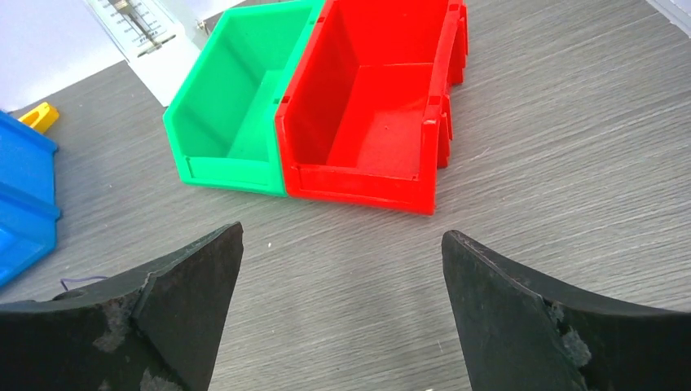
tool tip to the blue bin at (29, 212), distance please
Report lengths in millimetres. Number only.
430
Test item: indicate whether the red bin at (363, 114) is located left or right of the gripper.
right
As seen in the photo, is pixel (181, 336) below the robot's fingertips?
yes
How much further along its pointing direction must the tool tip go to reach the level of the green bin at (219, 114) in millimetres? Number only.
211
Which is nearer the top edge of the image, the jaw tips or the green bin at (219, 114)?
the green bin at (219, 114)
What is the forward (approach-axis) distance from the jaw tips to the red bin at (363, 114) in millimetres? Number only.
195
